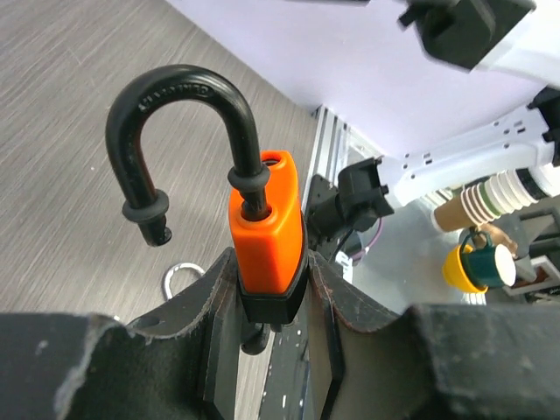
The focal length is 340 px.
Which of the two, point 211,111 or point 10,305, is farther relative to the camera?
point 211,111

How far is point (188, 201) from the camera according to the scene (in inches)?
17.87

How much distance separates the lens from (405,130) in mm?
787

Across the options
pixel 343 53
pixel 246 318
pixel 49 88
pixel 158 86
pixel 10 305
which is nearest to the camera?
pixel 158 86

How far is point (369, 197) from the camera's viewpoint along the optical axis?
471mm

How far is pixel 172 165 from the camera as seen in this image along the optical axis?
46.2 centimetres

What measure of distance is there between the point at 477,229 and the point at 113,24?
82.4 cm

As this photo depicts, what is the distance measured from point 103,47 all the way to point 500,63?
480 millimetres

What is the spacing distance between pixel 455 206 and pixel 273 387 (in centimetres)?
61.0

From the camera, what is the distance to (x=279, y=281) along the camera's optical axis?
0.340 ft

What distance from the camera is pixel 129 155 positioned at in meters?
0.073

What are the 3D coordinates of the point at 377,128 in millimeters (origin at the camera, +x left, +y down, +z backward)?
(-224, -194, -795)

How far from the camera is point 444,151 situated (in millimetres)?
436

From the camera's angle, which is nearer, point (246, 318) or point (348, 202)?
point (246, 318)

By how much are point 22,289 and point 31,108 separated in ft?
0.671

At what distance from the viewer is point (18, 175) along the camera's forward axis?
0.344 m

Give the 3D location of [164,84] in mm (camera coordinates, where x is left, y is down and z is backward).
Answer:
(23, -25, -68)

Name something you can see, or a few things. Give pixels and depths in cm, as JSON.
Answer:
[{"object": "orange padlock", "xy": [268, 227], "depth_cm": 9.1}]
